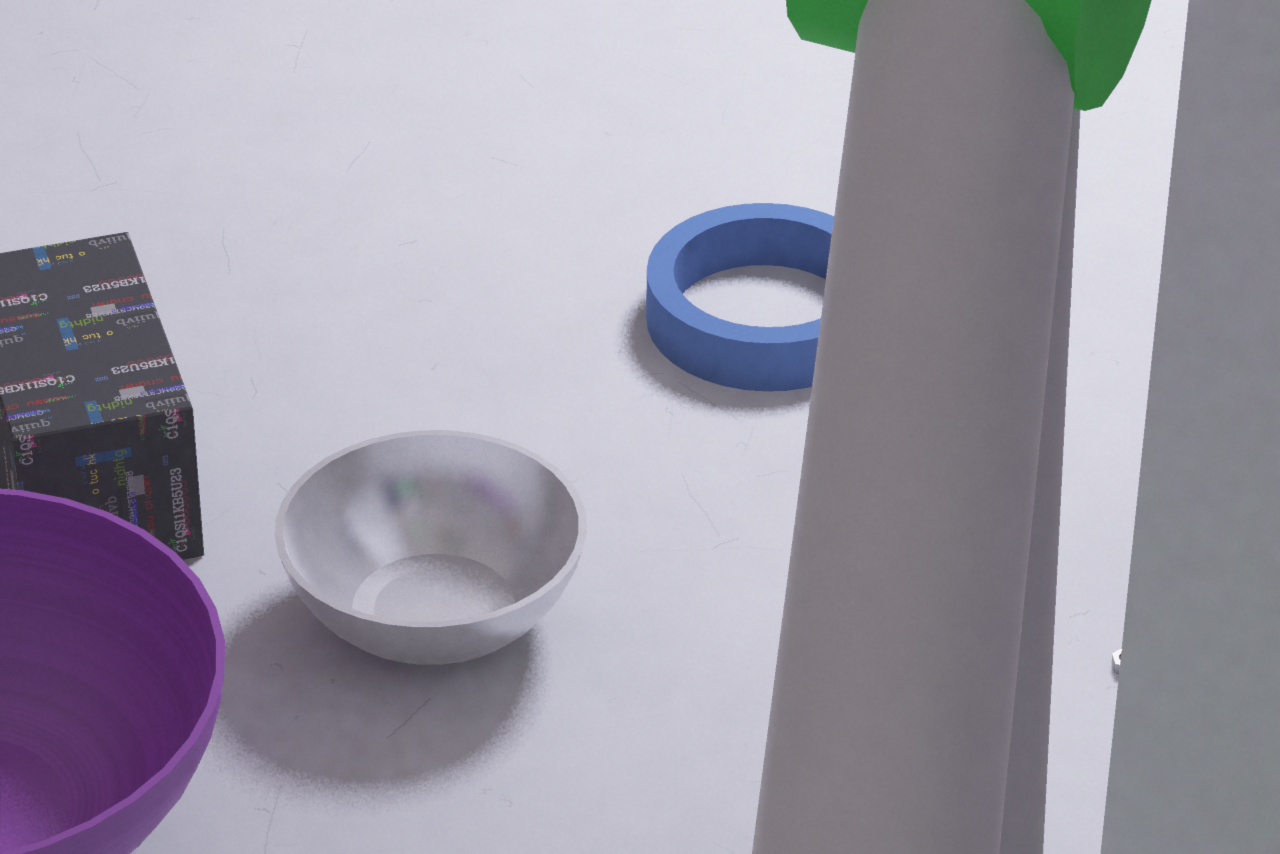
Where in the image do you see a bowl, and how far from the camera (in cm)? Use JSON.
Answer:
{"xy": [431, 543], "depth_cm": 154.4}

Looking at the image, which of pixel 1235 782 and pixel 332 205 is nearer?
pixel 1235 782

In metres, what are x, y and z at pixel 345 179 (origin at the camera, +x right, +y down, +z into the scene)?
(-0.126, -0.106, 1.749)

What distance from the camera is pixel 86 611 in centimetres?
146.9

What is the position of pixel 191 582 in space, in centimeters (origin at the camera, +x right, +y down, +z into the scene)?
(-15.7, 5.4, 142.7)

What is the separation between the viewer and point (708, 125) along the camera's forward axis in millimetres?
1784

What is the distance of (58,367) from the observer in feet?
4.997

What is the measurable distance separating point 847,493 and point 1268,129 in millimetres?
348

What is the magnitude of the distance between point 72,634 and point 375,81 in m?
0.418

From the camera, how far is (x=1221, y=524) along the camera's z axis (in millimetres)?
1194

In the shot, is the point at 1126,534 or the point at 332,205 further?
the point at 332,205

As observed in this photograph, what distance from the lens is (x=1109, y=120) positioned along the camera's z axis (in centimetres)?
178.9

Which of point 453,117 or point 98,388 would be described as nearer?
point 98,388

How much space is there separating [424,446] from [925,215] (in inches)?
28.75

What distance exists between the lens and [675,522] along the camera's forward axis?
156.7cm

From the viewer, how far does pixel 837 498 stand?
802mm

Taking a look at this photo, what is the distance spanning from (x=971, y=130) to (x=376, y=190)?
92.7 cm

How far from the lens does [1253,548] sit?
1188 millimetres
